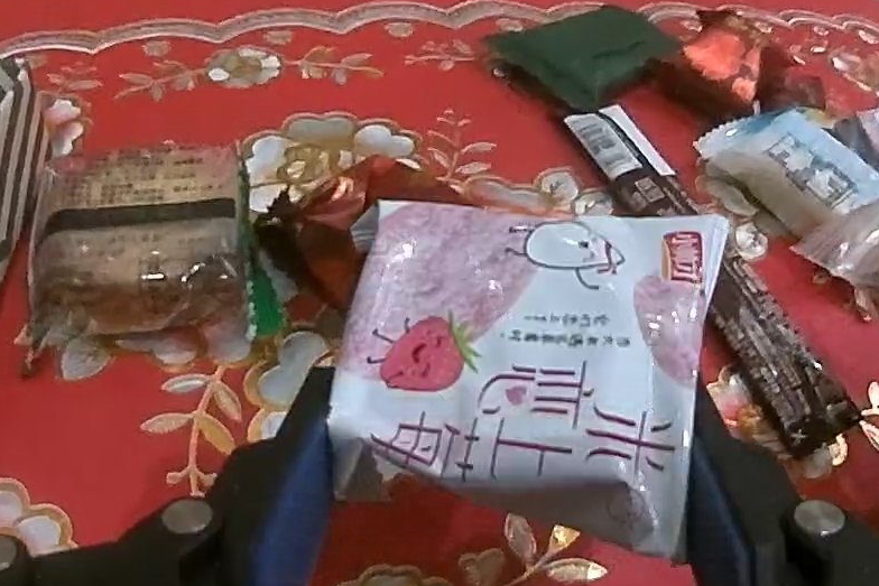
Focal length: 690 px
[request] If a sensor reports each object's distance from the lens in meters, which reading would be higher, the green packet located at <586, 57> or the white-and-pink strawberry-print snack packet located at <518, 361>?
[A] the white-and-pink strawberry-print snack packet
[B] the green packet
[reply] B
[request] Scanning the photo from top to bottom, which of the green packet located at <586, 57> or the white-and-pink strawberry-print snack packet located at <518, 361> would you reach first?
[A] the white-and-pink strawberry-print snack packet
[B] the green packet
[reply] B
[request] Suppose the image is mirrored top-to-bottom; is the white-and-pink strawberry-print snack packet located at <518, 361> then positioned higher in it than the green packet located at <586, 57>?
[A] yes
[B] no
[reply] A
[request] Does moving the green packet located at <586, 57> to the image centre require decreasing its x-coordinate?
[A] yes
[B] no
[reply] A
